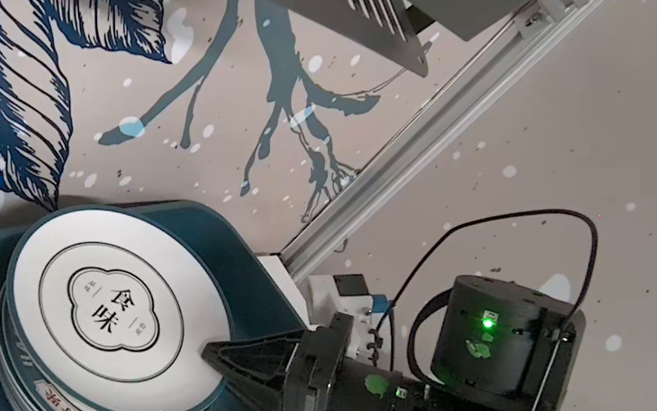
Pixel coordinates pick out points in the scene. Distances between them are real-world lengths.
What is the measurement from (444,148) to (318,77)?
0.247 m

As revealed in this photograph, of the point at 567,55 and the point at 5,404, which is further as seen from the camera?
the point at 567,55

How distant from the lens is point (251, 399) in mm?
386

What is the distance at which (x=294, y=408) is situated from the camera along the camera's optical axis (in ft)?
1.174

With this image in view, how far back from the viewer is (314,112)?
0.609 meters

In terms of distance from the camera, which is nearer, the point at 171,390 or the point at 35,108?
the point at 35,108

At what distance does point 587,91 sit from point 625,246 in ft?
0.506

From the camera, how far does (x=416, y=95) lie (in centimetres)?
70.7

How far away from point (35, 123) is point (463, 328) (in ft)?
1.027

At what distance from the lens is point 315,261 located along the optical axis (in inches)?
32.80

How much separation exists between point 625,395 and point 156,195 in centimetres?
51.3

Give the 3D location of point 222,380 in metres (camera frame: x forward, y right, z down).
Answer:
(0.426, -0.084, 0.131)

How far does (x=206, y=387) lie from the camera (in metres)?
0.410

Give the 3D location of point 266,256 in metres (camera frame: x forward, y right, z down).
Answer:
(0.773, -0.088, 0.066)

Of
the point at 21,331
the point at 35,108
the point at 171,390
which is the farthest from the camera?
the point at 171,390

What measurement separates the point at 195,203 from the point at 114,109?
0.565ft

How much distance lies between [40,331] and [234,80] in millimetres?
261

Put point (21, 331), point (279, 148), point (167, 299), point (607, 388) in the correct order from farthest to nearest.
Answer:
point (607, 388) > point (279, 148) > point (167, 299) > point (21, 331)

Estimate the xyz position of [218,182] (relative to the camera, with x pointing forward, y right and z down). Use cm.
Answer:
(58.9, -11.9, -2.4)

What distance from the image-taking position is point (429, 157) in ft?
2.499

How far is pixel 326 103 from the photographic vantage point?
608 mm

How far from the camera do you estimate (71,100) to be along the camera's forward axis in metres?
0.381

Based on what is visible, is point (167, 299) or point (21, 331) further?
point (167, 299)
